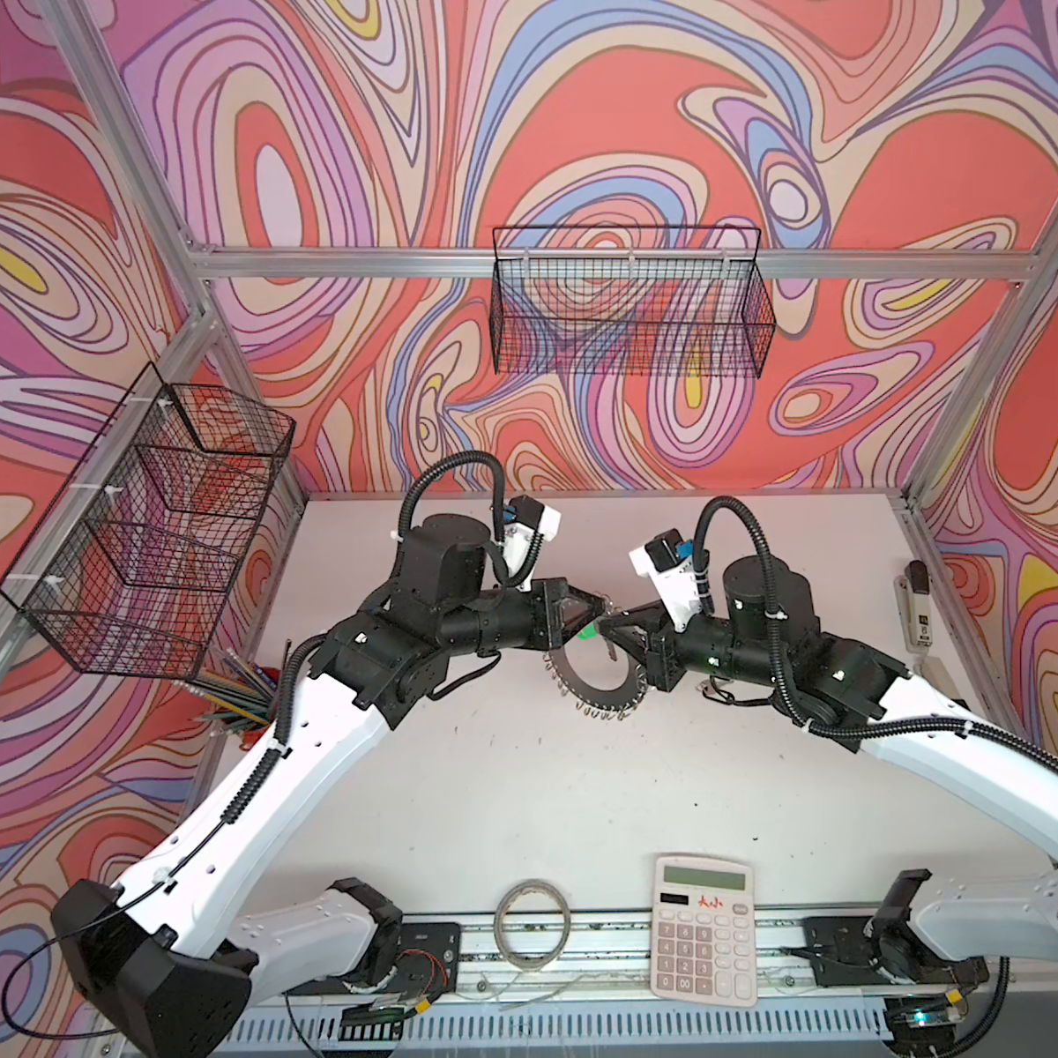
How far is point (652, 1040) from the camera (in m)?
0.700
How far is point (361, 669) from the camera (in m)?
0.480
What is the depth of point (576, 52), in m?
0.768
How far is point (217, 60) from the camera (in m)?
0.756
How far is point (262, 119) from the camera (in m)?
0.806
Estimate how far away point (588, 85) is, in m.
0.794
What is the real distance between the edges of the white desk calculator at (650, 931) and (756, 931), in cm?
12.2
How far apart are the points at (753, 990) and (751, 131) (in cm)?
103.4
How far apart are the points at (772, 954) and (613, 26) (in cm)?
110.1
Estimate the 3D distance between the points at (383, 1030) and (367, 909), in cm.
20.3
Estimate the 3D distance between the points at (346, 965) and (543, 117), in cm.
98.1
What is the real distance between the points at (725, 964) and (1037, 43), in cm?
113.2
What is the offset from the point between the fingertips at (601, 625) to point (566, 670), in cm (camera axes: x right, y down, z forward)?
-4.0, 5.8, 5.3
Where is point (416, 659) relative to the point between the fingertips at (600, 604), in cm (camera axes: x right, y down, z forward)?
-14.7, 2.9, -18.3
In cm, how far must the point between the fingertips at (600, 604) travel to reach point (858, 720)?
27.3
